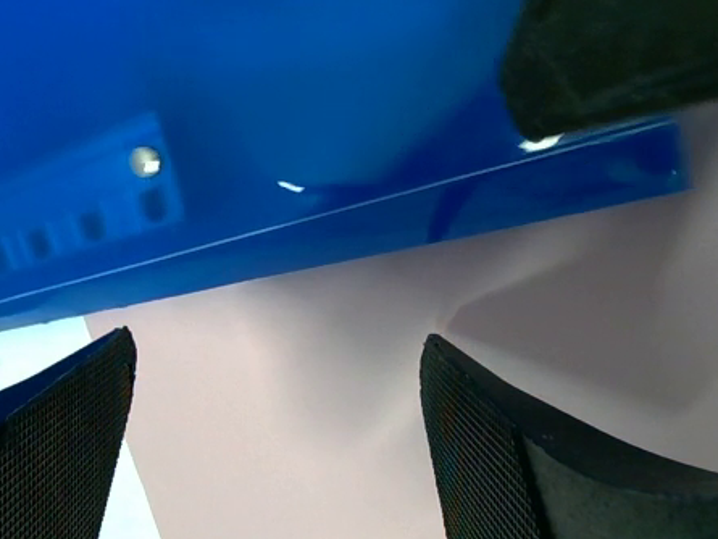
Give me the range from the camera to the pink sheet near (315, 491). The camera sees the pink sheet near (315, 491) at a depth of 19.5 cm.
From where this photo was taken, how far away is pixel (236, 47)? In camera coordinates, pixel (236, 47) has a depth of 14.7 cm.
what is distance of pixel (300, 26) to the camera Pixel (300, 26) is at a depth of 14.1 cm.
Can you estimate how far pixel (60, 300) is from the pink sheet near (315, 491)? A string stretched from the pink sheet near (315, 491) to pixel (60, 300) would measure 9.9 cm.
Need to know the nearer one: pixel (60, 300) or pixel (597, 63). Comparing pixel (60, 300) and pixel (597, 63), the smaller distance from the camera belongs to pixel (597, 63).
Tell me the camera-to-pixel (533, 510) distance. Relative to the camera, pixel (533, 510) sits at a depth of 8.1 cm.
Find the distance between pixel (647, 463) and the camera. The camera is separated from pixel (647, 463) by 7.9 cm.
